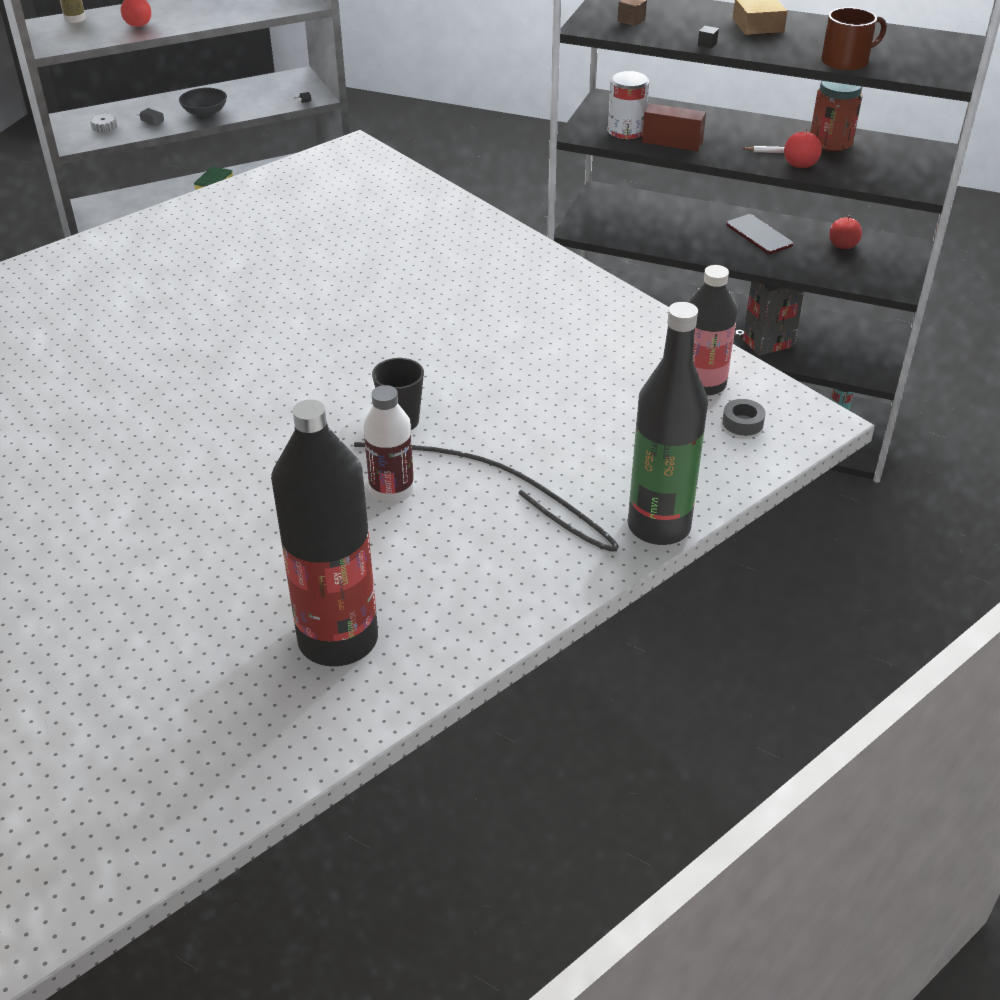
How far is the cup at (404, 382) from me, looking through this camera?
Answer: 5 feet
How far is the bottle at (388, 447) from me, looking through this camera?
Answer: 5 feet
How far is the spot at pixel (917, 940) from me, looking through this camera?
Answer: 5 feet
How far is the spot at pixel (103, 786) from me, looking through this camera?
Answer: 4 feet
